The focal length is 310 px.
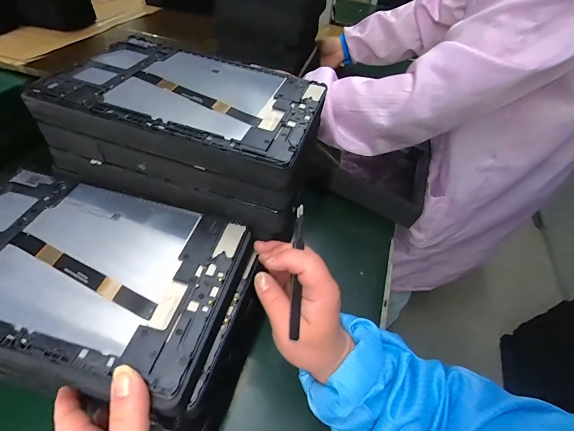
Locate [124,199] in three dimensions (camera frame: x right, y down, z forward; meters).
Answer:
(-0.156, -0.015, 0.298)

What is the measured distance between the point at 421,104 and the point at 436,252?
0.360 metres

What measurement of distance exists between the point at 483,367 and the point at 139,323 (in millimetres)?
1425

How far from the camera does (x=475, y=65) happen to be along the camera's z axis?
13.46 inches

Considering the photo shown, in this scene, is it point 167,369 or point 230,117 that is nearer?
point 167,369

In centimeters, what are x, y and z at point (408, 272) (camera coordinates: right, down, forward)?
(28.2, 13.3, 72.3)

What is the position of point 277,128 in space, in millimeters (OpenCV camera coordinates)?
(-9, -75, 267)

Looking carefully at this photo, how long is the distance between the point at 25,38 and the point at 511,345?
182.0 cm

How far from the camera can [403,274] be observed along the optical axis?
2.388 ft

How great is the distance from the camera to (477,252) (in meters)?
0.675

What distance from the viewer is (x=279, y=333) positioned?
26.7 centimetres

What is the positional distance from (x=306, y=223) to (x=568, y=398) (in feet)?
3.894

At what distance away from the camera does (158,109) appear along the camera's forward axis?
0.271m

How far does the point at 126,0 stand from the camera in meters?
1.150

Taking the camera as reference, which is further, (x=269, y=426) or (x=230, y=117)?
(x=269, y=426)

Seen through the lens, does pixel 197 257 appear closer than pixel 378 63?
Yes

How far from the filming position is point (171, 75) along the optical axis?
315mm

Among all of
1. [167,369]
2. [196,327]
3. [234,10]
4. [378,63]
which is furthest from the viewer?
[378,63]

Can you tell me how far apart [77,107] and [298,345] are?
275 mm

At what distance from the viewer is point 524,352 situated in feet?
3.636

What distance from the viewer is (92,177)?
0.305m

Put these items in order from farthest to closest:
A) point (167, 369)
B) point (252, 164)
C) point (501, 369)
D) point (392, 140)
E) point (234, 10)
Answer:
point (501, 369) > point (234, 10) > point (392, 140) > point (252, 164) > point (167, 369)

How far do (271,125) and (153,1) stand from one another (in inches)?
47.82
